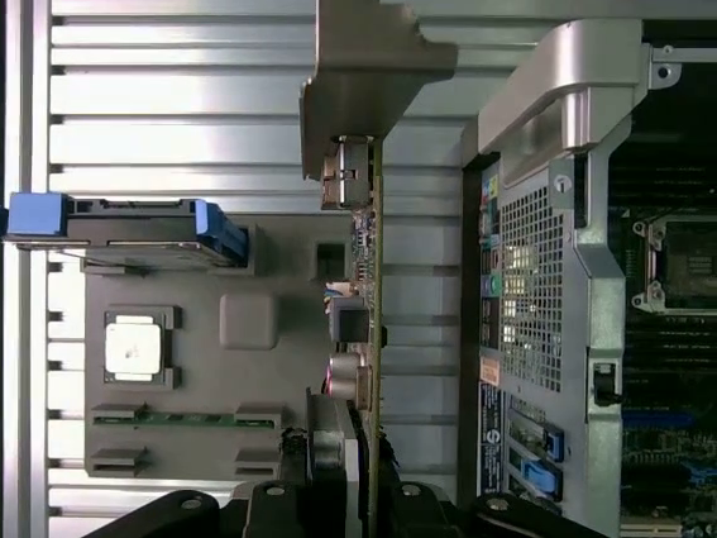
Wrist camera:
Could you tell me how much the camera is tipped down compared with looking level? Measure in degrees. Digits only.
85

